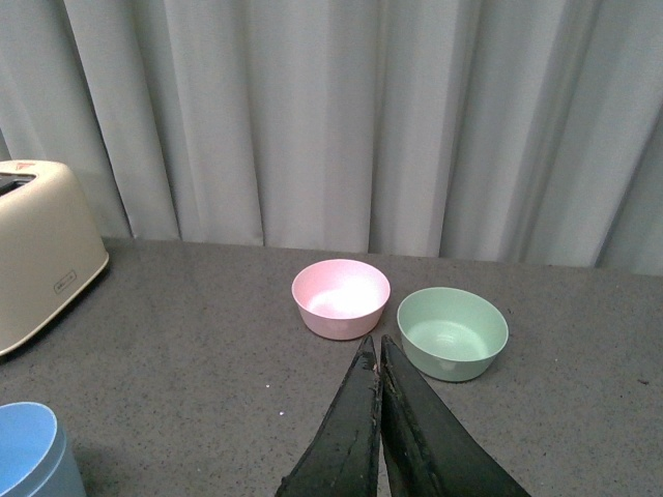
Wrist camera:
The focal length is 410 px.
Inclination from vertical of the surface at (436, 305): 17°
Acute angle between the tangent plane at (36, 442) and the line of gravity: 12°
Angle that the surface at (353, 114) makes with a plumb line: 3°
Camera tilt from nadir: 59°
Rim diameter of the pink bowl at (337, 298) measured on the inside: 4.6 in
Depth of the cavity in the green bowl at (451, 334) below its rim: 1.8 in
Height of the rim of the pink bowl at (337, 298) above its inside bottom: 1.8 in
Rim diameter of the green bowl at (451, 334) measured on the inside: 4.4 in
